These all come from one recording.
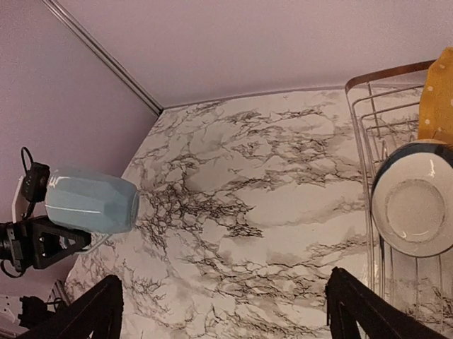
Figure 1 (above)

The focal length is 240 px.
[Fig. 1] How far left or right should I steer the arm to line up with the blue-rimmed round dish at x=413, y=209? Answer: Right 15.5 centimeters
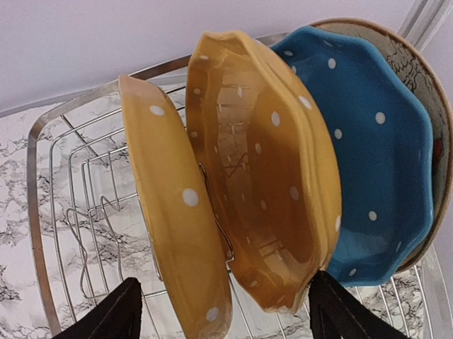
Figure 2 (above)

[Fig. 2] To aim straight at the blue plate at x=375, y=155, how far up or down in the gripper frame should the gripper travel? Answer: Up 3.9 centimeters
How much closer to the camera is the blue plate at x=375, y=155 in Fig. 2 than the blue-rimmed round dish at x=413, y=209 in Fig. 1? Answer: 2.5 centimeters
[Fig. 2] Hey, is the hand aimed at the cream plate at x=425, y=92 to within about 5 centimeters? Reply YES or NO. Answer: NO
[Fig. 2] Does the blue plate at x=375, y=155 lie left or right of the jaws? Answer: Right
